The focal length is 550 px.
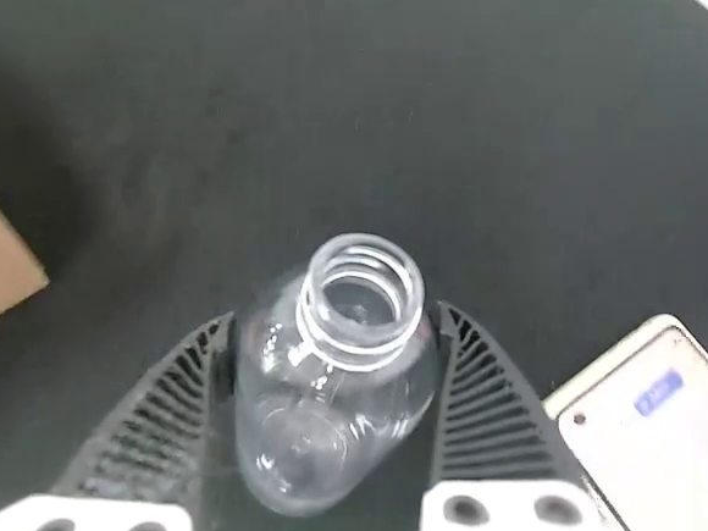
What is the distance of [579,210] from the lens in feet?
0.76

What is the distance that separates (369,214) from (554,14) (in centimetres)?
15.1

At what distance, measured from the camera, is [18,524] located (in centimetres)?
7.3

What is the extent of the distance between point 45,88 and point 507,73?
199 millimetres

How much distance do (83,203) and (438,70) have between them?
0.529 feet

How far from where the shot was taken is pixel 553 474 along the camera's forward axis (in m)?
0.09

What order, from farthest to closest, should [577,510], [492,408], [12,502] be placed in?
[12,502]
[492,408]
[577,510]

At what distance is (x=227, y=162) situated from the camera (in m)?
0.22

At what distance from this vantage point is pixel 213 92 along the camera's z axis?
0.23m

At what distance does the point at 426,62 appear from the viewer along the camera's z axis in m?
0.25

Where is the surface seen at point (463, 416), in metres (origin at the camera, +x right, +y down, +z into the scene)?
(0.020, 0.028, 0.104)

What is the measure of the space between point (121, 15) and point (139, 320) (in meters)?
0.14

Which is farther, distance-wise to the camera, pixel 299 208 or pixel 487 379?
pixel 299 208

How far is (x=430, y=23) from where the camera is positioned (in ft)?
0.86

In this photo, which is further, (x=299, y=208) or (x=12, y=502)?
(x=299, y=208)

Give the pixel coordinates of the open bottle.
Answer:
[326, 398]

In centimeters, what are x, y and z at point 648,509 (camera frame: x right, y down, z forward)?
(9.9, 8.2, 19.1)

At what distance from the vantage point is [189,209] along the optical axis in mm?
209
